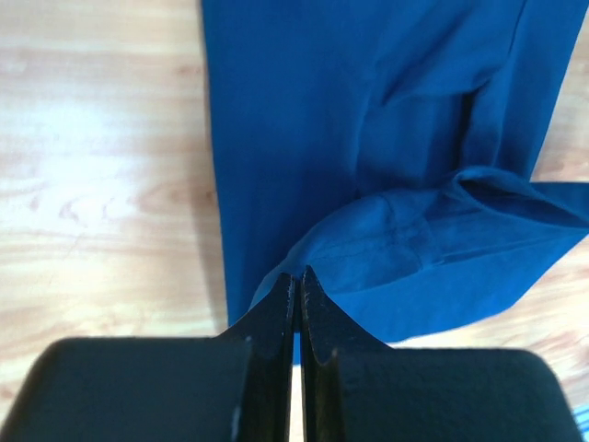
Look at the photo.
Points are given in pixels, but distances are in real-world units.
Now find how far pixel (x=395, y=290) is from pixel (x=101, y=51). 23.6 cm
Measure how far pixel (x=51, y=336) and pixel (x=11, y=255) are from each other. 5.7 cm
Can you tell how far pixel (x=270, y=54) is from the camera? 18.5 cm
